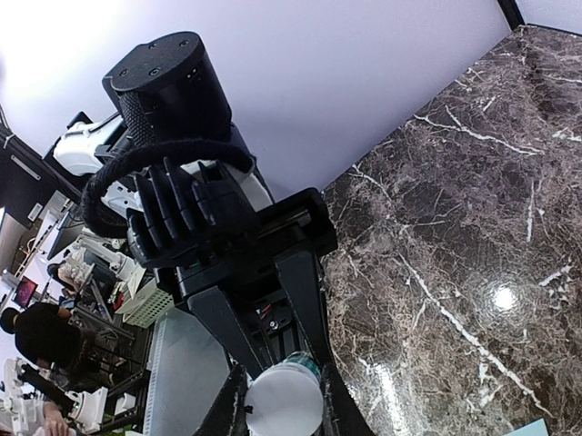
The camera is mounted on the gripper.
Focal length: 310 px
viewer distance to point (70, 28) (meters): 0.42
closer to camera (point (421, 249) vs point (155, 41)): point (155, 41)
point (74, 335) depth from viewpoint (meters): 2.09
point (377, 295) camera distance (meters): 0.39
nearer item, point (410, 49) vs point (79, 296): point (410, 49)
